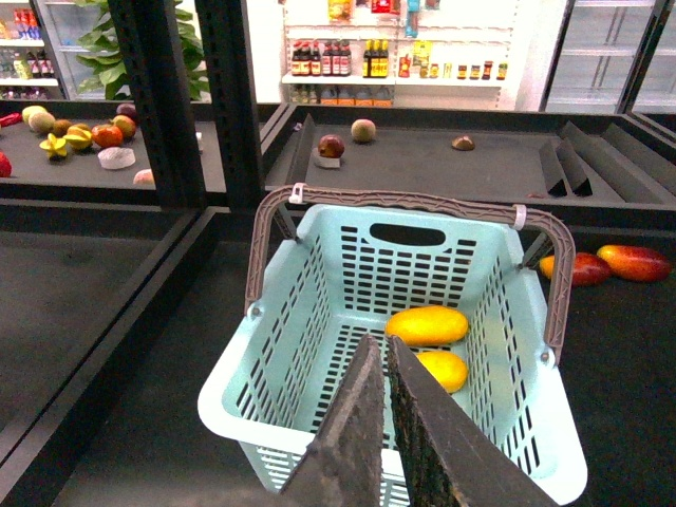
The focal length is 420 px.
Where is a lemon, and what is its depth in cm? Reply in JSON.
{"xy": [443, 370], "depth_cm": 53.9}
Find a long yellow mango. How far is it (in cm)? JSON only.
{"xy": [425, 326], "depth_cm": 59.8}
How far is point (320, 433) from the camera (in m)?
0.070
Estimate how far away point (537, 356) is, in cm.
37.2
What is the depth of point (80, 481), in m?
0.473
